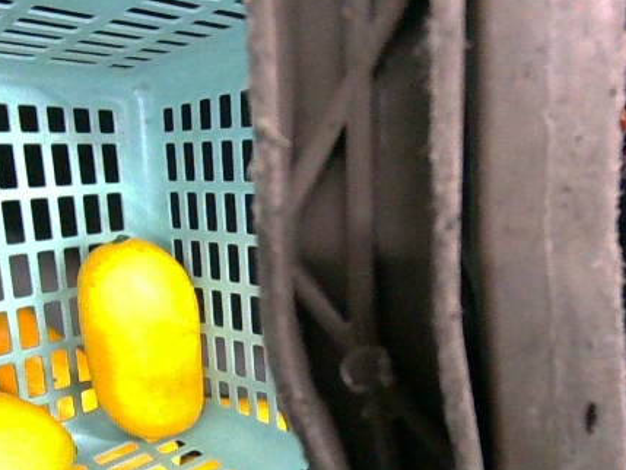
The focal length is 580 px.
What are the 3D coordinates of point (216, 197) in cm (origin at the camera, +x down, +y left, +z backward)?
(-1.9, 5.0, -31.2)

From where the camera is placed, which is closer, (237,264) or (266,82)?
(266,82)

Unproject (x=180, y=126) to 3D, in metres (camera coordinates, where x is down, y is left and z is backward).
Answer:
(-0.057, 0.070, -0.323)

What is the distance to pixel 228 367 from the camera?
0.33m

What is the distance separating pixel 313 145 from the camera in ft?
0.27

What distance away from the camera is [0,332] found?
11.81 inches

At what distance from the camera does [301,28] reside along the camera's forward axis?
8.3 centimetres

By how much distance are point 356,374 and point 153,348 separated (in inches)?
9.49

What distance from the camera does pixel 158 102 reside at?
1.088 ft

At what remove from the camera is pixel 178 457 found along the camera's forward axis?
1.027ft

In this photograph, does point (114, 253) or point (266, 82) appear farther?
point (114, 253)

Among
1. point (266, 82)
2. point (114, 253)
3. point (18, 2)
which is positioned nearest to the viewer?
point (266, 82)

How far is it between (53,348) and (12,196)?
0.262 feet

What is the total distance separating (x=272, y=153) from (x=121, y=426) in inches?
10.98

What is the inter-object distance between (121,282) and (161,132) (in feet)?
0.29

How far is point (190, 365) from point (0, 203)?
123 millimetres

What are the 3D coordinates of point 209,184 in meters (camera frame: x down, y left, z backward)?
(-0.026, 0.054, -0.313)

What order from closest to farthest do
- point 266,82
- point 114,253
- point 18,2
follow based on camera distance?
point 266,82 → point 18,2 → point 114,253

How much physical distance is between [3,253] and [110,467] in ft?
0.40

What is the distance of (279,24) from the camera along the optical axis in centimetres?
8.1

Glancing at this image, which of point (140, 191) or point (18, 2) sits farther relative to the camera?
point (140, 191)

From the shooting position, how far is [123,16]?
0.744 ft

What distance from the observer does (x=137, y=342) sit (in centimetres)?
29.8
